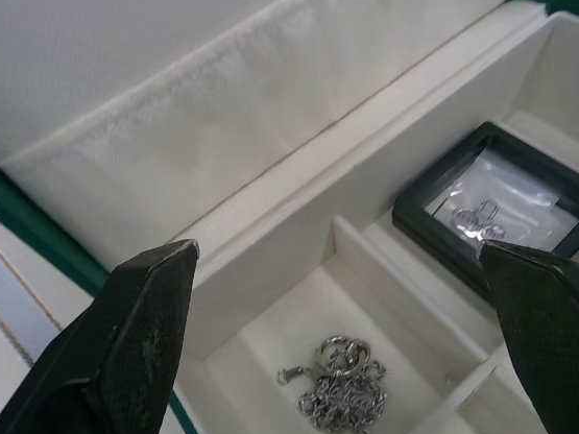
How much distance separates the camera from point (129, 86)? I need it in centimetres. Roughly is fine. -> Looks like 12 cm.
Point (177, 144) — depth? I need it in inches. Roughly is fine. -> Roughly 5 in from the viewpoint.
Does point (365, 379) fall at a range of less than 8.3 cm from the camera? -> nope
